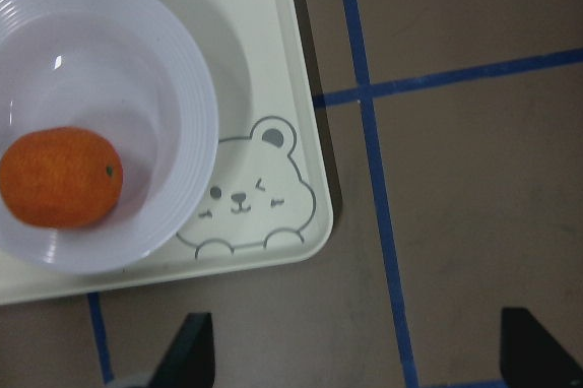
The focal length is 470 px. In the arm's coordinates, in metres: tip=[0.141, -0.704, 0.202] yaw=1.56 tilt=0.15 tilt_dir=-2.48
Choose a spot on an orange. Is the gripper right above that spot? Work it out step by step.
Orange: pixel (60, 175)
Where the gripper would land: (362, 230)
Gap right in the picture ~ -0.196 m
Gap up in the picture ~ 0.048 m
Picture right, in the arm's axes = (cos(yaw), sin(yaw)) = (cos(1.56), sin(1.56)) = (0.011, 1.000)
Picture up, in the arm's axes = (-sin(yaw), cos(yaw)) = (-1.000, 0.011)
Move = gap right * picture right + gap up * picture up = -0.196 * (0.011, 1.000) + 0.048 * (-1.000, 0.011) = (-0.050, -0.195) m
New position = tip + move = (0.141, -0.704) + (-0.050, -0.195) = (0.091, -0.899) m
Distance to move = sqrt((-0.050)**2 + (-0.195)**2) = 0.201 m
Lined up (within 0.02 m)? 0.201 >= 0.02, so no
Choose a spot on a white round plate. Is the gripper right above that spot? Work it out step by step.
White round plate: pixel (91, 54)
Where the gripper would land: (362, 230)
Gap right in the picture ~ -0.206 m
Gap up in the picture ~ 0.140 m
Picture right, in the arm's axes = (cos(yaw), sin(yaw)) = (cos(1.56), sin(1.56)) = (0.011, 1.000)
Picture up, in the arm's axes = (-sin(yaw), cos(yaw)) = (-1.000, 0.011)
Move = gap right * picture right + gap up * picture up = -0.206 * (0.011, 1.000) + 0.140 * (-1.000, 0.011) = (-0.142, -0.204) m
New position = tip + move = (0.141, -0.704) + (-0.142, -0.204) = (-0.001, -0.908) m
Distance to move = sqrt((-0.142)**2 + (-0.204)**2) = 0.249 m
Lined up (within 0.02 m)? 0.249 >= 0.02, so no
